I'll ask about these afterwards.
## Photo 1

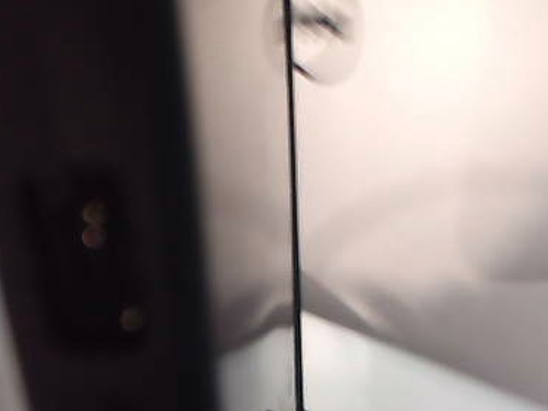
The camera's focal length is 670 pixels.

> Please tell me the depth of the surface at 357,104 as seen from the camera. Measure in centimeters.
23.8
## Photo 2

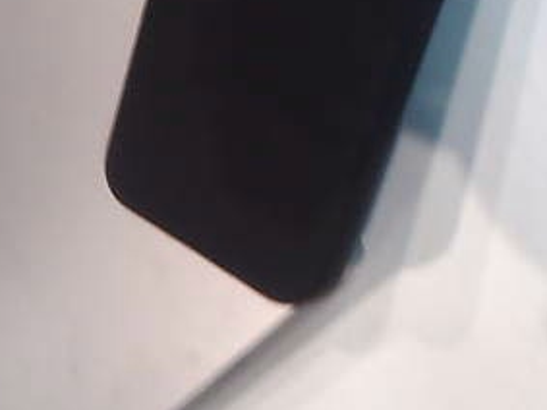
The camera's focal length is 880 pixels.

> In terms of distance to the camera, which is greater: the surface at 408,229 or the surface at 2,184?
surface at 2,184
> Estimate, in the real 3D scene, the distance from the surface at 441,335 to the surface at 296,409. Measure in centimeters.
5.8
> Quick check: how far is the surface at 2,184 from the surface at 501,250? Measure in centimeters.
19.7
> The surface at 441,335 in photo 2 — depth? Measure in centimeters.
21.5
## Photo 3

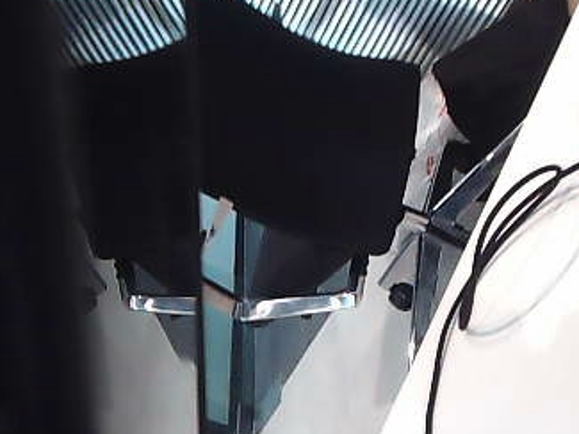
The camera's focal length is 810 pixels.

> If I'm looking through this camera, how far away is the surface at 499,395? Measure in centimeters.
42.4
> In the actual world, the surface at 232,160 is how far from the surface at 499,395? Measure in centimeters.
109.6
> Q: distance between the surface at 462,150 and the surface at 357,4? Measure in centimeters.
49.6
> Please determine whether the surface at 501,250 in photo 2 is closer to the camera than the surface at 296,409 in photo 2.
yes
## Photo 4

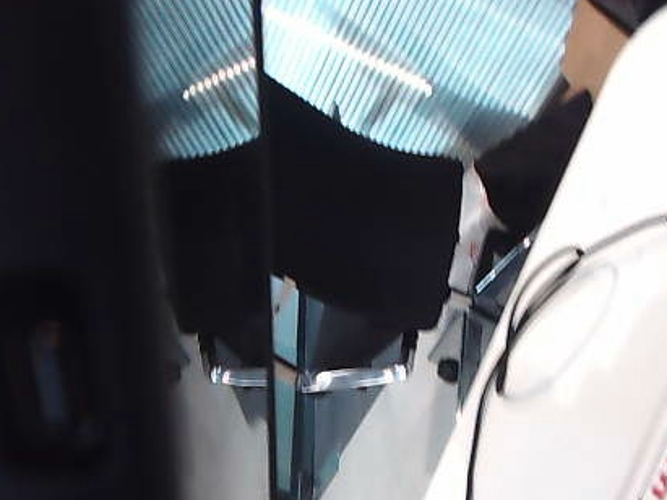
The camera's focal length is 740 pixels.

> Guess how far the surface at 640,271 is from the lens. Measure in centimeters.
40.9
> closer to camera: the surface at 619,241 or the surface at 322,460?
surface at 619,241
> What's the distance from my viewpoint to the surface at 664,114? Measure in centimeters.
44.7
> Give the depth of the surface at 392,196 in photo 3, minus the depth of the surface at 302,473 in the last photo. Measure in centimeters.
-129.9
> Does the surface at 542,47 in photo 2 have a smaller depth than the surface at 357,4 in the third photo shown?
yes
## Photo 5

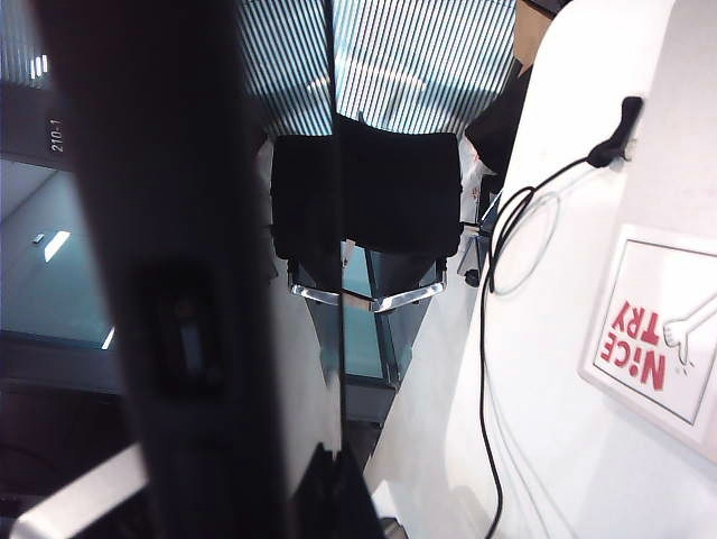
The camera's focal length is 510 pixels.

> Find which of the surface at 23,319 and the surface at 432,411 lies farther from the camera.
surface at 23,319
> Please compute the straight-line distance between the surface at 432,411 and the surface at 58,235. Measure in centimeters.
253.3
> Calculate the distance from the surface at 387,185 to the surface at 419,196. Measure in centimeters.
10.6
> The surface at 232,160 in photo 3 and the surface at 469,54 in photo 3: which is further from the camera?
surface at 469,54 in photo 3
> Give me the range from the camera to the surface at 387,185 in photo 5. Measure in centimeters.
154.3
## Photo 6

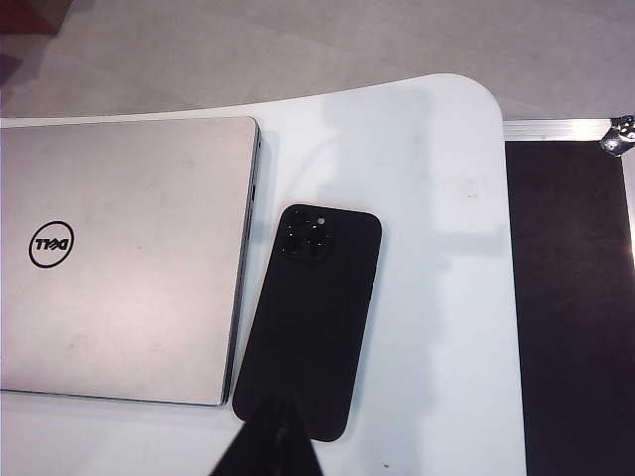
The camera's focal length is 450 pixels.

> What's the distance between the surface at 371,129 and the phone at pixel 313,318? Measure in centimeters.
16.6
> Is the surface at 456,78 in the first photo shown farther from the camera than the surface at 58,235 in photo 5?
no
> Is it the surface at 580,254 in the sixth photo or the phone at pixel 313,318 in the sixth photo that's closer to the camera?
phone at pixel 313,318 in the sixth photo
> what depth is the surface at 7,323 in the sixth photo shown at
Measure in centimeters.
35.2
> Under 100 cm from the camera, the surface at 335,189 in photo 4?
no
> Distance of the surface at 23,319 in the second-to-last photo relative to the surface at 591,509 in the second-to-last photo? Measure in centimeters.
336.3
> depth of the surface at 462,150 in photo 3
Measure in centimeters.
200.0
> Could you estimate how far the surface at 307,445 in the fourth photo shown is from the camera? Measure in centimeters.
295.2
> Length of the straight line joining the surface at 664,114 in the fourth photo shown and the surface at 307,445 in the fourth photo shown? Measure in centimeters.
266.9
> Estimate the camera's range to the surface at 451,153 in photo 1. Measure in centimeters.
21.0
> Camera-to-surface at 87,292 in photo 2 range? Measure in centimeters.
29.1
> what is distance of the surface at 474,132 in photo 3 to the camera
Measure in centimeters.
196.0
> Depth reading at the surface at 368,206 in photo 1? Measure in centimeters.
24.2
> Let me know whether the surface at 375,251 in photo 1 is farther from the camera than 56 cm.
no
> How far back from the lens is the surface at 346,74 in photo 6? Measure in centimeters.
123.5
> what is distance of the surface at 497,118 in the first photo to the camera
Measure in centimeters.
19.6
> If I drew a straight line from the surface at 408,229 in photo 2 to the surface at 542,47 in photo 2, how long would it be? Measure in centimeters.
5.5
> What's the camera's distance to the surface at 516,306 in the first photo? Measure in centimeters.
20.2
